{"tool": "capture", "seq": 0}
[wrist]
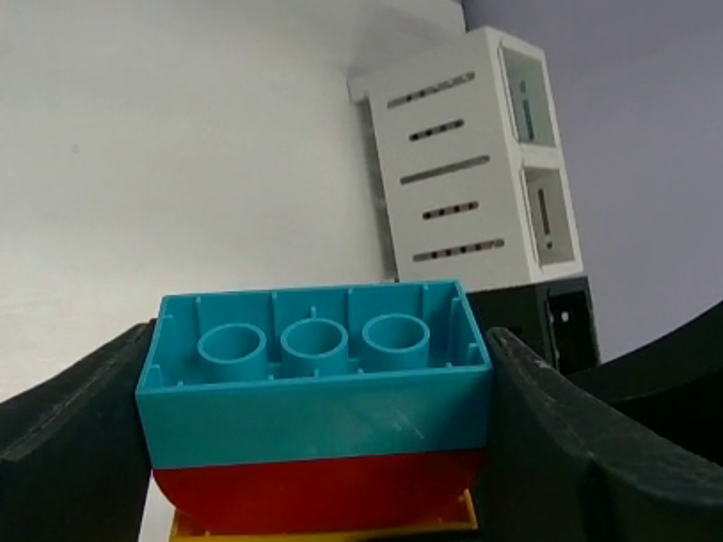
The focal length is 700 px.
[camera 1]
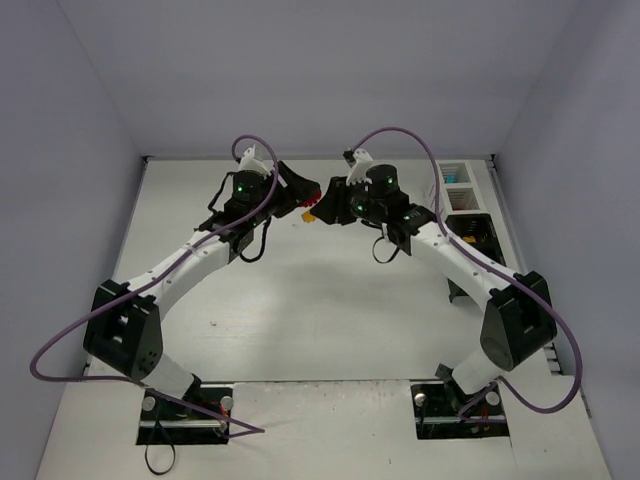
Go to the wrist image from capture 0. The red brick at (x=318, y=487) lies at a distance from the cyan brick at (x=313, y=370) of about 24 millimeters.
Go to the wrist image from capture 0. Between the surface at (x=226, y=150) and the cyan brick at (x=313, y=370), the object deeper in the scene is the surface at (x=226, y=150).
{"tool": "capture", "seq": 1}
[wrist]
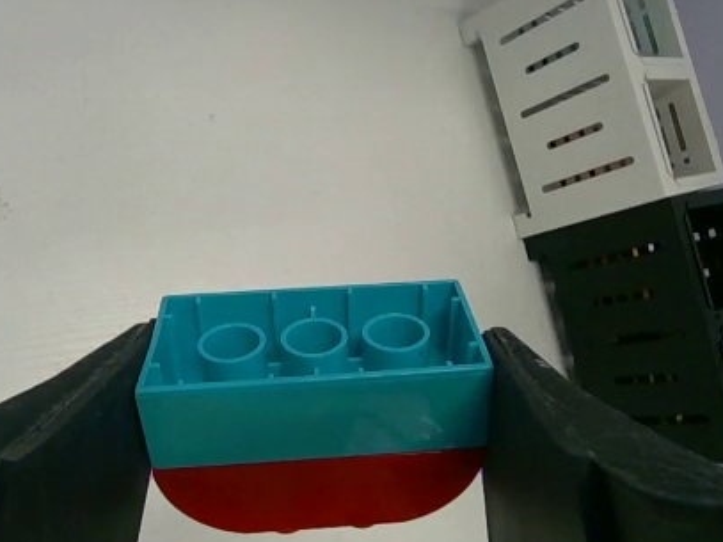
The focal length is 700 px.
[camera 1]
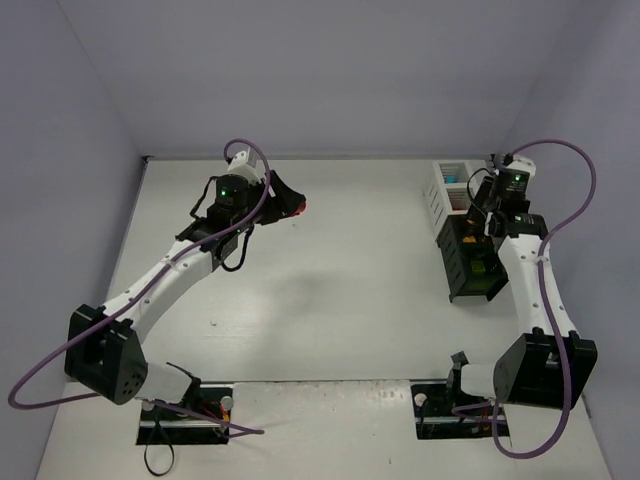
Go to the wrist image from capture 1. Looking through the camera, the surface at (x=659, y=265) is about 493 millimeters away.
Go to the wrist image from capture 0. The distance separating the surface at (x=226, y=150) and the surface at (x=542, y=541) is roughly 395 millimeters.
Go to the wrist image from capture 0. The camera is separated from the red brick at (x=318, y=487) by 131 millimeters.
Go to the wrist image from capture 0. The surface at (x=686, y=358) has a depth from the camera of 178 millimeters.
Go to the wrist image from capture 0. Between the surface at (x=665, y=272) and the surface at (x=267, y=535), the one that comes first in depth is the surface at (x=267, y=535).
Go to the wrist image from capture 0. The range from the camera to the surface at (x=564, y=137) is 755 millimeters.
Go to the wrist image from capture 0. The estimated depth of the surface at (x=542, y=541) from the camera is 92 millimeters.
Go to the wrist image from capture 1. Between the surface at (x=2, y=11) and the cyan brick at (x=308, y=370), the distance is 322 millimeters.
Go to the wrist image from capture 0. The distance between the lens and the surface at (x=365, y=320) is 142 millimeters.
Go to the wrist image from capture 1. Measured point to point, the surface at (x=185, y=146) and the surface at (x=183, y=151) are 3 millimeters apart.
